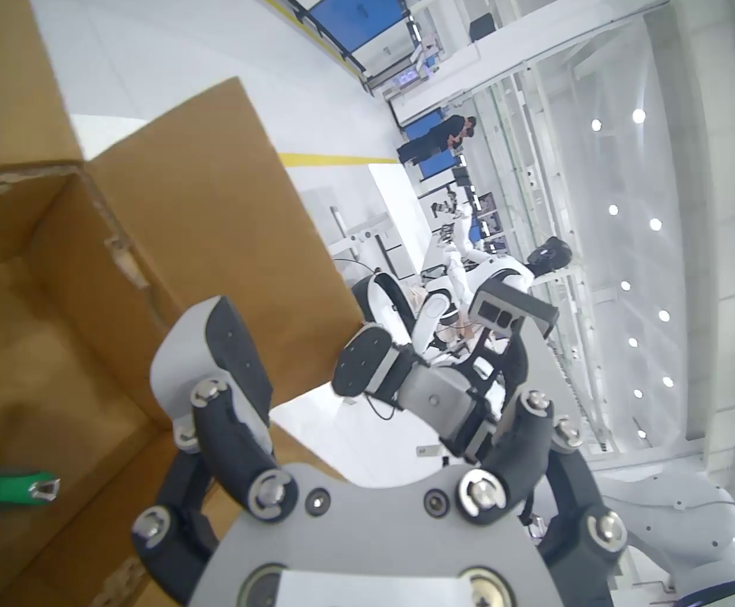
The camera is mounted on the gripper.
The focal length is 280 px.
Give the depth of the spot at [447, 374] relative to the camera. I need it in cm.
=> It's 23 centimeters away.
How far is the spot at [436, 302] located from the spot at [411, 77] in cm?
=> I'd say 507 centimeters.
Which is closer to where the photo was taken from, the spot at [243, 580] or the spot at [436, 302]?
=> The spot at [243, 580] is closer to the camera.
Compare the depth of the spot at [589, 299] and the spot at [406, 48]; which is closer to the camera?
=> That's the spot at [406, 48].
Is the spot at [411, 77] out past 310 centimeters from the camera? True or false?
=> True
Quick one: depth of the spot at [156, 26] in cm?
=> About 132 centimeters from the camera.
